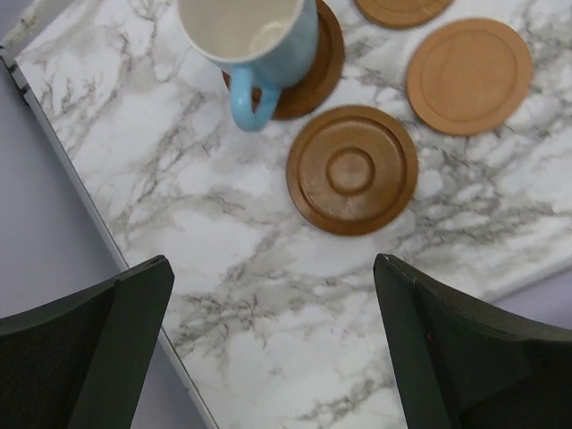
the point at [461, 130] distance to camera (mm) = 274
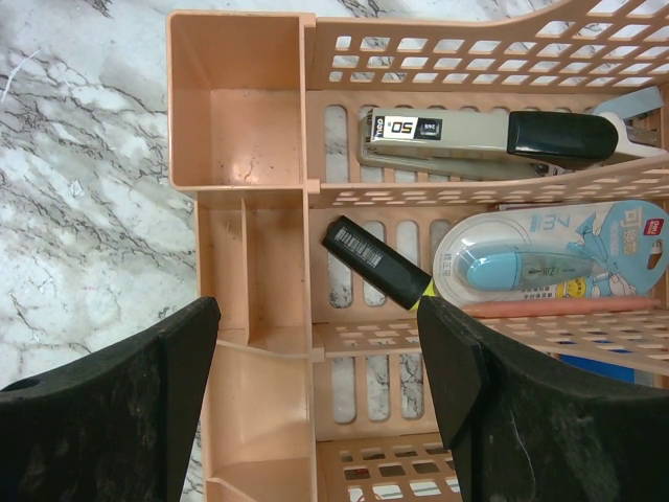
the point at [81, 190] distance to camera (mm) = 268
